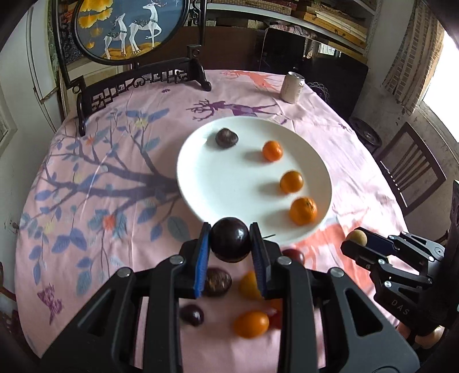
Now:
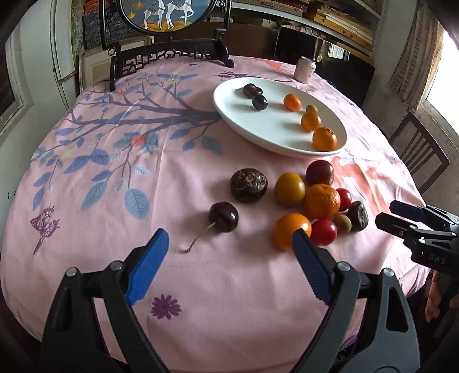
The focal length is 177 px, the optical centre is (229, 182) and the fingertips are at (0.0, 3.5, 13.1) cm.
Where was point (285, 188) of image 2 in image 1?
[249, 287]
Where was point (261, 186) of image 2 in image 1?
[225, 285]
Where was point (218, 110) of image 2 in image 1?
[179, 187]
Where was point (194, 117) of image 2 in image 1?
[160, 187]
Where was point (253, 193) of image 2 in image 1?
[217, 292]
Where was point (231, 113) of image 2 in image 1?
[200, 182]
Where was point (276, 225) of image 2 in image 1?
[238, 320]
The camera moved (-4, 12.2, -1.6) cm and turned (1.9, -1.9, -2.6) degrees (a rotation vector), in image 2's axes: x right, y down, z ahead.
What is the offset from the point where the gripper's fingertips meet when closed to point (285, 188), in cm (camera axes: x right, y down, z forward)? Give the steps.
Same point in image 1: (249, 287)
Lens distortion: too large to triangulate
Depth ~ 17.8 cm
Right of the camera ~ 5.9 cm
Down from the camera ~ 0.7 cm
Offset = (right, down, depth) - fingertips = (5.9, 0.7, 17.8) - (0.0, 3.5, 13.1) = (5.9, -2.8, 4.7) cm
Between the fingers? no
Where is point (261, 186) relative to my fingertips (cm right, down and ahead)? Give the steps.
Same point in image 1: (225, 285)
Lens distortion: too large to triangulate
Depth ~ 18.8 cm
Right of the camera = (x - centre x) * depth / focal length = (261 - 229) * 18.8 / 177 = 3.4 cm
Down from the camera = (y - centre y) * depth / focal length = (186 - 182) * 18.8 / 177 = 0.4 cm
Offset = (right, down, depth) - fingertips = (3.4, 0.4, 18.8) - (0.0, 3.5, 13.1) = (3.4, -3.1, 5.7) cm
Between the fingers? no
